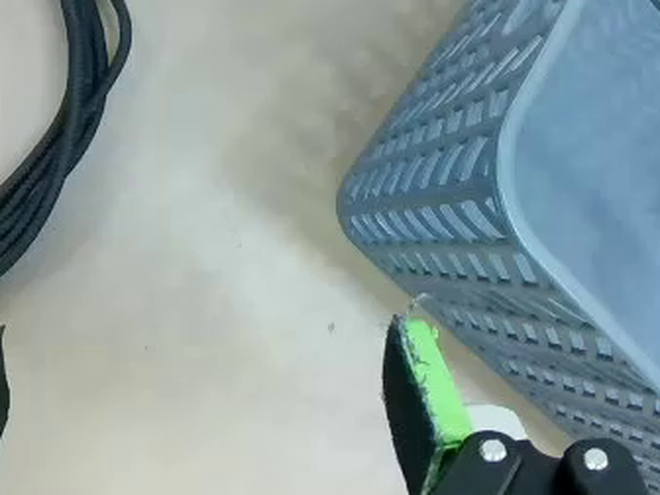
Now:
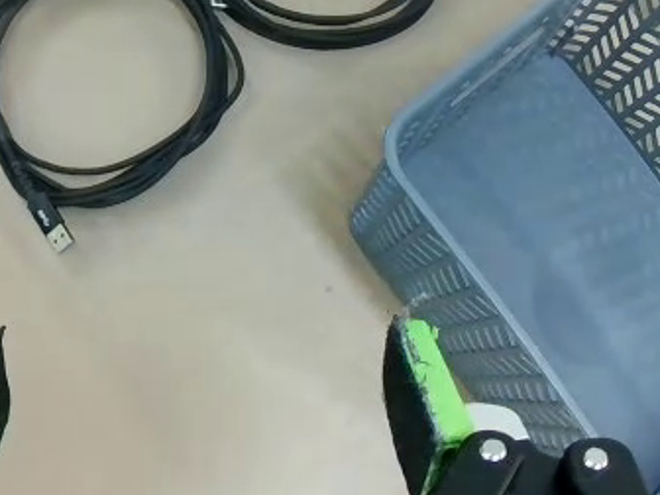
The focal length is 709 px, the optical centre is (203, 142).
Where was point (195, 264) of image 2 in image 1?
[124, 347]
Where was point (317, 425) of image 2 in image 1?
out of view
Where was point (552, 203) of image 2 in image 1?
[593, 118]
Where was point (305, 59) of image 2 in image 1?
out of view
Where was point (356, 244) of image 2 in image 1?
[355, 248]
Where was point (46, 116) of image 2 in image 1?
out of view
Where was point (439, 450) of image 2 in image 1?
on the gripper
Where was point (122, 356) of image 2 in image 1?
out of view
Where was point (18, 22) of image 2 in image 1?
out of view
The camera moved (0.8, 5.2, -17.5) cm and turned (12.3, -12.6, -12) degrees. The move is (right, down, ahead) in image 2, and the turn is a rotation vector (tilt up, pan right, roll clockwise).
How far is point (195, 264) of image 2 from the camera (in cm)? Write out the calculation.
Same point in image 1: (124, 347)
Lens distortion: too large to triangulate
Depth by eye ≈ 40.1 cm
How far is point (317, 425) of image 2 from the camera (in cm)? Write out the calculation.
Same point in image 1: out of view, so can't triangulate
Depth by eye ≈ 37.3 cm
